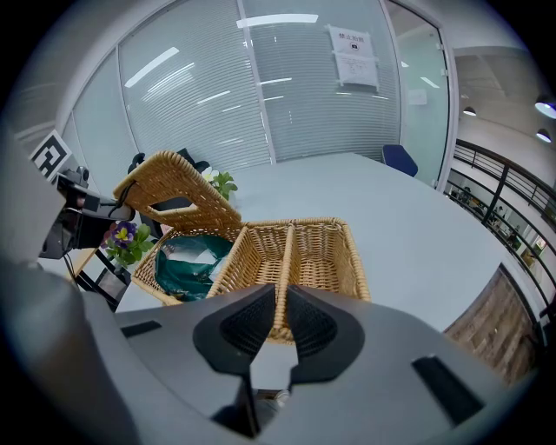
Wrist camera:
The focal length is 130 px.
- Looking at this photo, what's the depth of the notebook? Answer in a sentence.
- I can't tell, because I don't see any notebook.
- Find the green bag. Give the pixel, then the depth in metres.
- x=188, y=266, 0.158 meters
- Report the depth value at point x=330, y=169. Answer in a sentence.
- From the viewpoint of this photo, point x=330, y=169 is 0.568 meters away.
